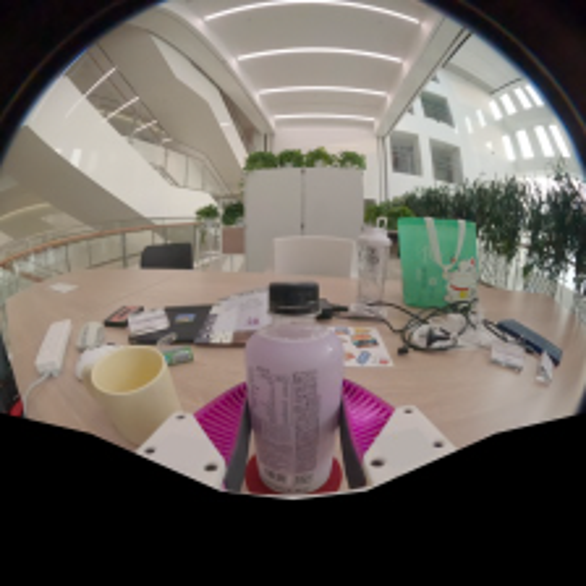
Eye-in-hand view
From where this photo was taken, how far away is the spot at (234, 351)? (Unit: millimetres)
In this image, the depth of the spot at (234, 351) is roughly 375mm.

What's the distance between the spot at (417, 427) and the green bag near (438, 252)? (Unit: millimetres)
Straight-line distance, the spot at (417, 427) to the green bag near (438, 252): 587mm.

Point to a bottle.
(294, 393)

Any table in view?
yes

